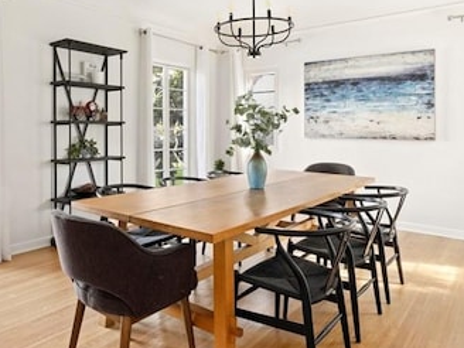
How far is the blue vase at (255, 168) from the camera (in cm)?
312.5
